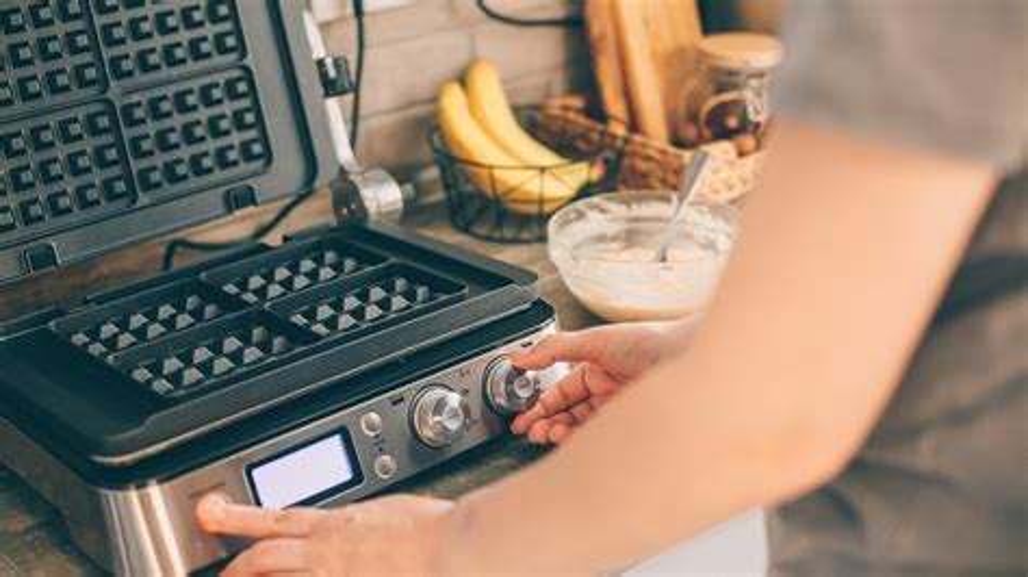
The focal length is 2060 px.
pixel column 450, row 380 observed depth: 1.90 m.
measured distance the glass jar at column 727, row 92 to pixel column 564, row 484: 1.03 m.
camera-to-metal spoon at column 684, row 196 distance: 2.19 m.
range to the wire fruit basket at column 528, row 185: 2.35 m.
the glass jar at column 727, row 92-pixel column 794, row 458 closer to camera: Pixel column 794, row 458.
